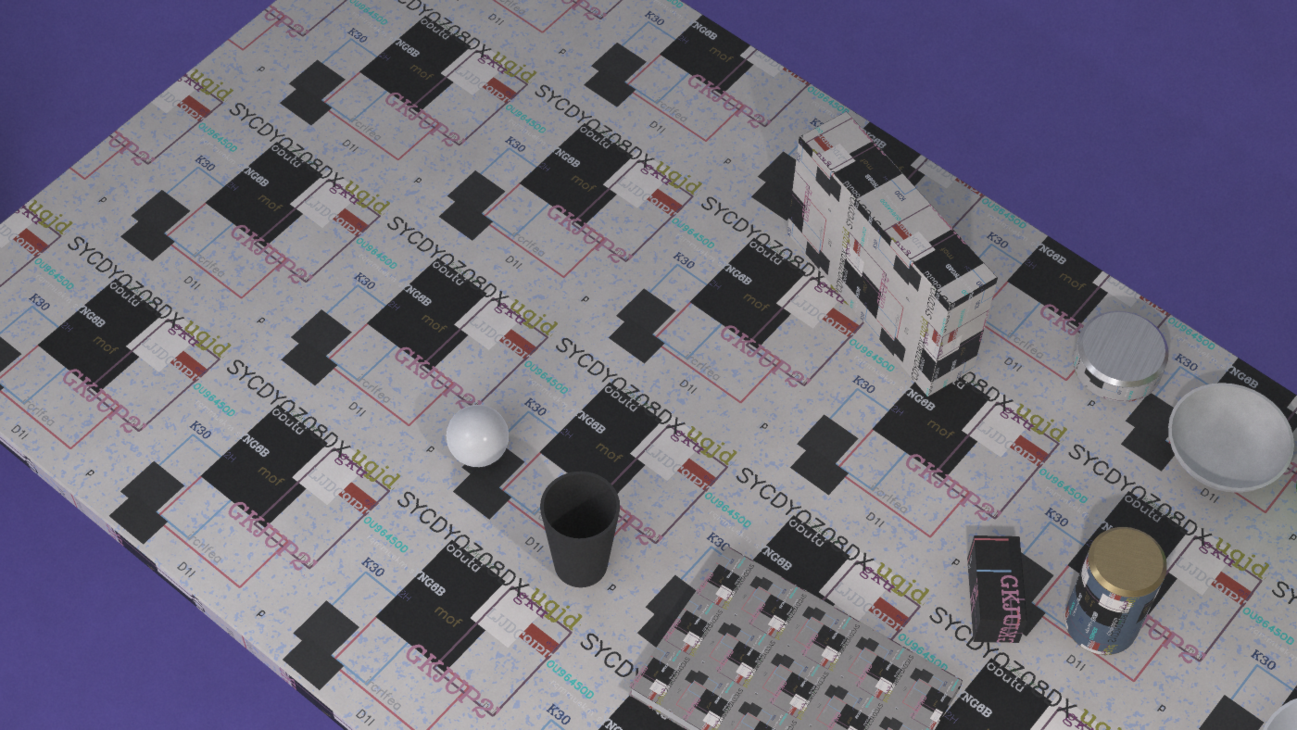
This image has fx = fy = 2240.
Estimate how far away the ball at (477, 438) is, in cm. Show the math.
Physical size: about 5.5 cm
Endpoints: (477, 405), (477, 466)
Size in pixels = 466 - 405 = 61 px
Depth = focal length * physical size / size in pixels = 2240 * 5.5 / 61 = 202.0 cm
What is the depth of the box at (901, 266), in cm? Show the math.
Physical size: about 25.5 cm
Endpoints: (797, 145), (977, 354)
Size in pixels = sqrt((977 - 797)^2 + (354 - 145)^2) = 276 px
Depth = focal length * physical size / size in pixels = 2240 * 25.5 / 276 = 207.0 cm
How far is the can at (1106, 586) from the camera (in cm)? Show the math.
Physical size: about 6.4 cm
Endpoints: (1079, 574), (1149, 607)
Size in pixels = sqrt((1149 - 1079)^2 + (607 - 574)^2) = 77 px
Depth = focal length * physical size / size in pixels = 2240 * 6.4 / 77 = 186.2 cm
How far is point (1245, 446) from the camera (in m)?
2.072
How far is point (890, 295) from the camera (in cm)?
206.2
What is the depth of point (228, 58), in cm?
230.1
